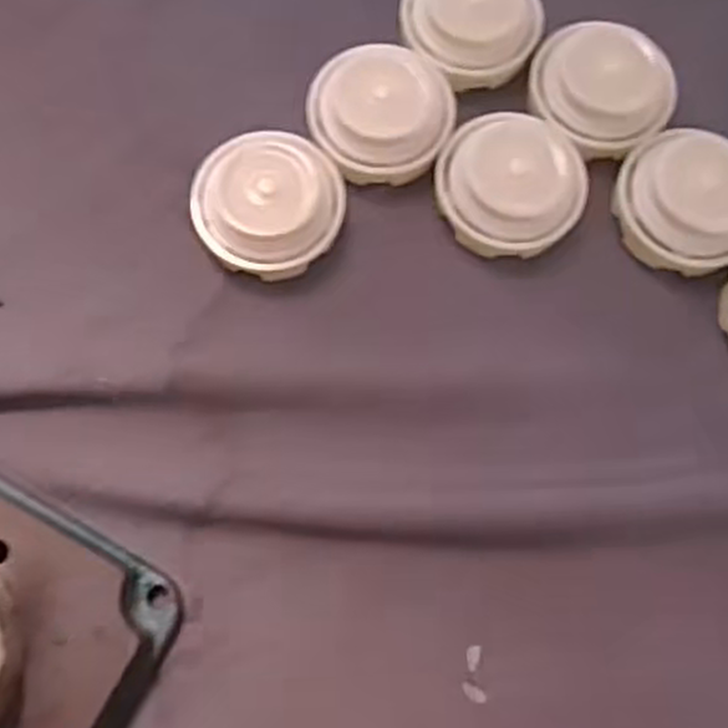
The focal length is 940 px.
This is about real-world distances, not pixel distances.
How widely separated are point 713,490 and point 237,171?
0.758 feet

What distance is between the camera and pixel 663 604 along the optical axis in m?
0.372

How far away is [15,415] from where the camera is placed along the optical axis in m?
0.386

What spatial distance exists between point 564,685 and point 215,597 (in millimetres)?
138

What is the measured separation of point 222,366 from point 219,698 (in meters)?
0.128

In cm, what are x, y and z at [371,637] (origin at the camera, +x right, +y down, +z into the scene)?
(0.3, 10.6, 37.5)

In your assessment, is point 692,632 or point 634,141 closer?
point 692,632

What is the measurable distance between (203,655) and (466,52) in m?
0.278

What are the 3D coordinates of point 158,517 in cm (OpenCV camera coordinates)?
(-8.2, 6.0, 37.6)

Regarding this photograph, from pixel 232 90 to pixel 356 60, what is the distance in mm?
62

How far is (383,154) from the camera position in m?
0.401

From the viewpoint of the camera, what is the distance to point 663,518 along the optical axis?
1.234 feet

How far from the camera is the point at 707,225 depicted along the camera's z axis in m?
0.383

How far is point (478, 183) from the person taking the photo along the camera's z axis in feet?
1.279

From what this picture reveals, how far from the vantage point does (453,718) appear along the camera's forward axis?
1.209ft

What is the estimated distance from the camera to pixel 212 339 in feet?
1.290

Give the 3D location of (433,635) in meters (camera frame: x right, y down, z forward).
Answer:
(0.027, 0.105, 0.376)

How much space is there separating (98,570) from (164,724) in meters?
0.066

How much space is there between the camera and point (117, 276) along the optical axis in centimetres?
40.4
